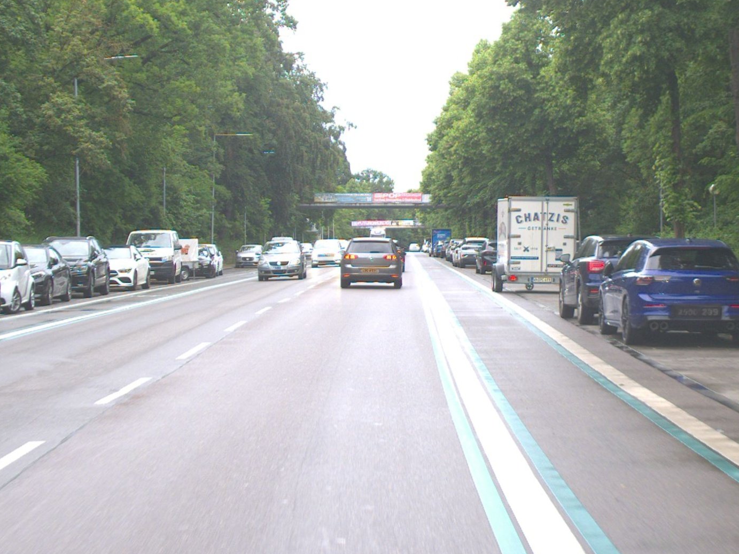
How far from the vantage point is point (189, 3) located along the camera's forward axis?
238 feet

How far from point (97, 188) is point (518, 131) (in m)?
20.2

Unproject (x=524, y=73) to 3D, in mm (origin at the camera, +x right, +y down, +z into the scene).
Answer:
(6661, -8639, 78346)

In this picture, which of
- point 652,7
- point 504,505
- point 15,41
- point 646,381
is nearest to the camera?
point 504,505

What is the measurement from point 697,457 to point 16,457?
4587mm

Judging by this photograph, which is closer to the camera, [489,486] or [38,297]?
[489,486]

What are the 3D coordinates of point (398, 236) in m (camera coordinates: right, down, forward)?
(0.83, -1.11, 51.43)

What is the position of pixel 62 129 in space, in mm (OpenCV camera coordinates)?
(-10372, -4961, 61836)

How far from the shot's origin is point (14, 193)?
51.0 metres

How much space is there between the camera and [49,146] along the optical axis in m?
61.5

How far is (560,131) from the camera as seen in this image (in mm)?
78516

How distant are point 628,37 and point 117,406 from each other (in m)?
28.3

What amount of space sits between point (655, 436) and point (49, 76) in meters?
52.2

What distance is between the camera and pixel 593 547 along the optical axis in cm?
875

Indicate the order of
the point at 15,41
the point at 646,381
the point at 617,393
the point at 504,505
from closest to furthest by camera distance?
the point at 504,505, the point at 617,393, the point at 646,381, the point at 15,41

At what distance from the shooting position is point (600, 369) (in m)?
19.8

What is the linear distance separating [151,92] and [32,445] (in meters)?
62.0

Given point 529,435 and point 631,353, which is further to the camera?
point 631,353

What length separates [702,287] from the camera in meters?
24.3

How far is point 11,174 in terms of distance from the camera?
50.7m

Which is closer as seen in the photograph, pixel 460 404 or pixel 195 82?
pixel 460 404

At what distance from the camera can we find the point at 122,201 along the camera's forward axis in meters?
76.2

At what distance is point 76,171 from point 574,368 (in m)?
45.9
